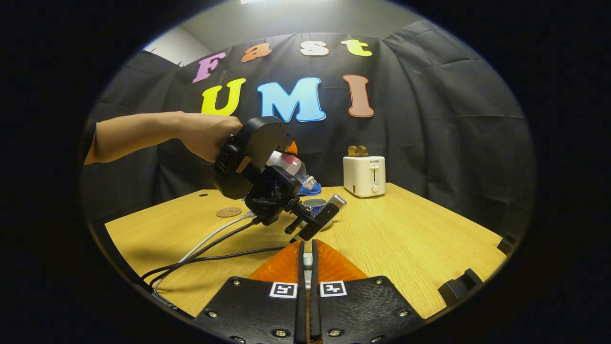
<question>Can you see whether the table near column 405, row 239 or the toaster near column 364, row 175 is farther from the camera?</question>
<answer>the toaster</answer>
<question>How far away from the viewer does the surface at column 193, row 180 sit, in metres?</question>
<answer>0.802 m</answer>
<question>whether the surface at column 193, row 221 is farther from the viewer than the surface at column 312, row 85
Yes or no?</question>
<answer>no</answer>
<question>What is the distance between the camera and the surface at column 317, row 166, in metres?</question>
<answer>0.745 m</answer>
